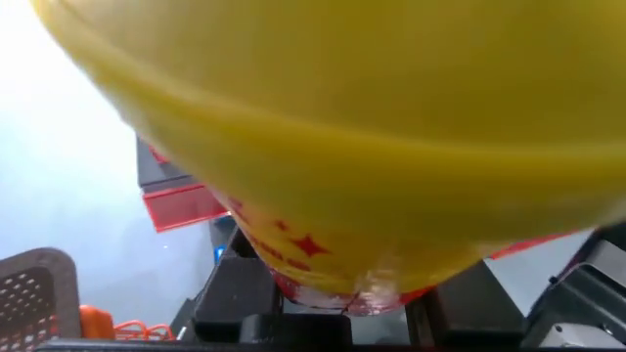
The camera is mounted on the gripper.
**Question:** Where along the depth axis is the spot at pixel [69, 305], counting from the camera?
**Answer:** 28.1 centimetres

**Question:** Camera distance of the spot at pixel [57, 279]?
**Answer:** 28.3 centimetres

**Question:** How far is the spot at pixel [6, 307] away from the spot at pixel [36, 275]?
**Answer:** 4.7 centimetres

